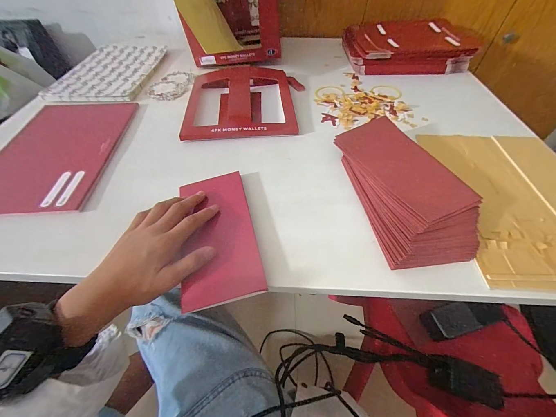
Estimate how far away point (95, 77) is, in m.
0.525
